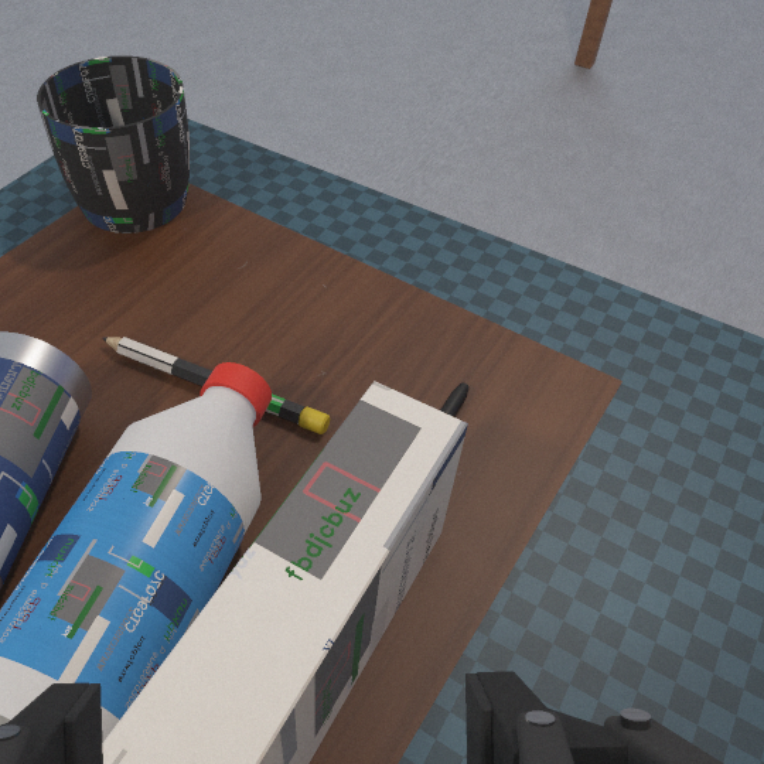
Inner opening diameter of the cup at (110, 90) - 3 in
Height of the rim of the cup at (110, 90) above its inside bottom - 3 in
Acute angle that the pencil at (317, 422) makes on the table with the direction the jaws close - 27°
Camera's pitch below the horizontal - 49°
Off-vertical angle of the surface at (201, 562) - 27°
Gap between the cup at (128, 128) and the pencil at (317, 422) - 4 in
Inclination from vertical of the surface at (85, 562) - 86°
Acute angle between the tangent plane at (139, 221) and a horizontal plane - 77°
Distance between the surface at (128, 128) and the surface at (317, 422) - 8 in
